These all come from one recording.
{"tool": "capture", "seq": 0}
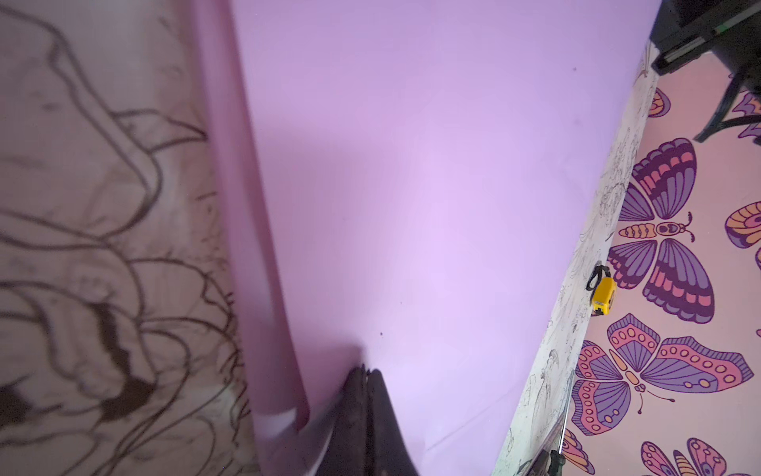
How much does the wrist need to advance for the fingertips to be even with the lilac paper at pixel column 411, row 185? 1.6 centimetres
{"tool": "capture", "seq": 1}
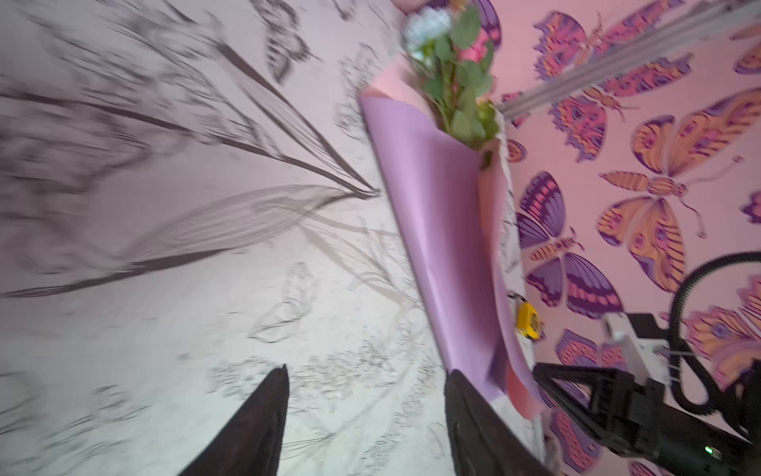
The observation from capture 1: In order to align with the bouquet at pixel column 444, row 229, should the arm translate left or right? right
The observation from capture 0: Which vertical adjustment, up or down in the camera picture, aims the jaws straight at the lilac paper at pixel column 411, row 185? up
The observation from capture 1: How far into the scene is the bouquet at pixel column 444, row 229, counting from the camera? 34.1 centimetres
